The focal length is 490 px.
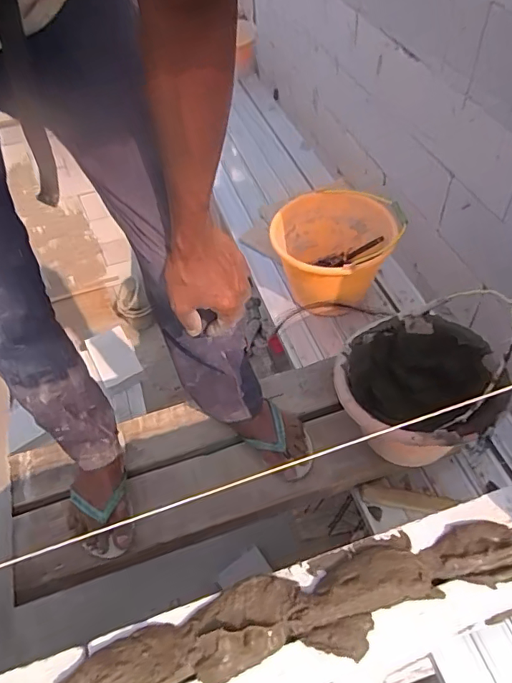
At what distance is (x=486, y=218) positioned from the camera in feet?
3.988

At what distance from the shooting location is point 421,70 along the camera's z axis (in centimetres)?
131.8

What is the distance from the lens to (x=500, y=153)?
1.110 meters

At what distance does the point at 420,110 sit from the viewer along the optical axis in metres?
1.371

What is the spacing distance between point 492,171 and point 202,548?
2061mm

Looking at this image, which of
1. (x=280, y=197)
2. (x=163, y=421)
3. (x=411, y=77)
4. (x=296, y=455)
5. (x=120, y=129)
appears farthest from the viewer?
(x=280, y=197)

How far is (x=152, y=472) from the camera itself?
37.49 inches

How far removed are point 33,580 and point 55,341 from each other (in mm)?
447

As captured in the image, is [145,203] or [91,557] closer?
[145,203]

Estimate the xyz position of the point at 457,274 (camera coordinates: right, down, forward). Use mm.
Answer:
(578, -191, 1392)

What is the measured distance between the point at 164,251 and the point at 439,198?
1053 mm

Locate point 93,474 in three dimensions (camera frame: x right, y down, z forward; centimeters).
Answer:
(-30.2, 24.7, 91.1)

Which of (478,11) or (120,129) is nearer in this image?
(120,129)

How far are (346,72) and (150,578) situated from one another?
87.14 inches

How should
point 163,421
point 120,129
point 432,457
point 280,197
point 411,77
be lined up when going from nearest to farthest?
1. point 120,129
2. point 432,457
3. point 163,421
4. point 411,77
5. point 280,197

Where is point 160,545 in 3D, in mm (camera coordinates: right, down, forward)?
(-173, 369, 879)

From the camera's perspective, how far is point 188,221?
523 mm

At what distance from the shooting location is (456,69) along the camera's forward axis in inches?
46.69

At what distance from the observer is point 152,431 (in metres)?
1.026

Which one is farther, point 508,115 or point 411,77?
point 411,77

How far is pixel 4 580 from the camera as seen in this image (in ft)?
2.701

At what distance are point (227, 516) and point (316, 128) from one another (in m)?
1.690

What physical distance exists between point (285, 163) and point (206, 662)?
155.2 cm
